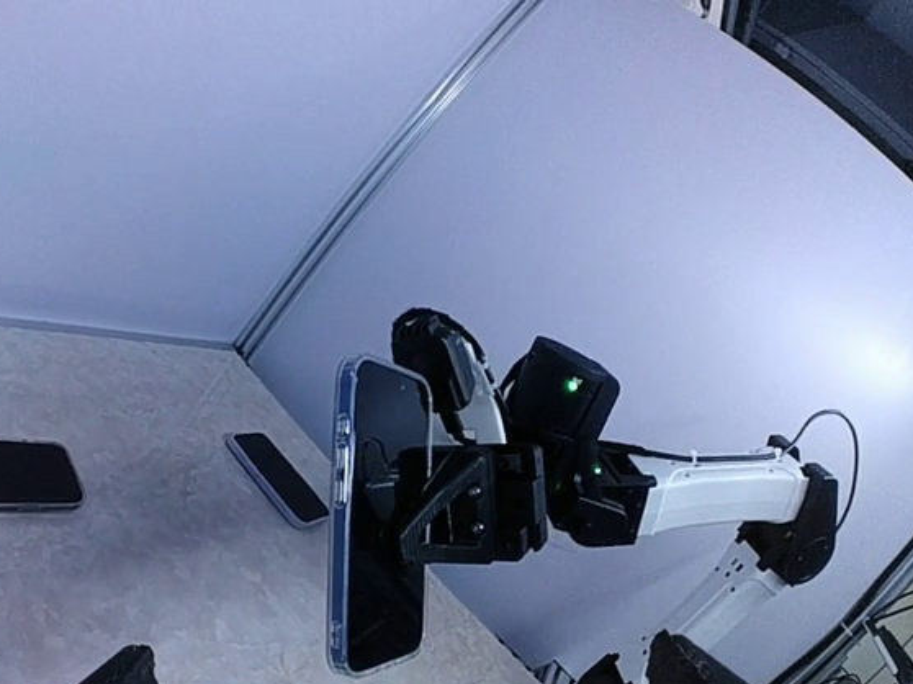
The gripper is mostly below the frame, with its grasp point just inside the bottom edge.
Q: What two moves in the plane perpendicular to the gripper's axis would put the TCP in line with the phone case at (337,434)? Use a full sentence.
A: To line the gripper up with the phone case at (337,434) in its own frame, it should move 2.6 cm to the left and 4.0 cm down.
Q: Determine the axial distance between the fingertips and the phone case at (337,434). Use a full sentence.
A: Projected onto the approach axis, the distance from the fingertips to the phone case at (337,434) comes to 15.8 cm.
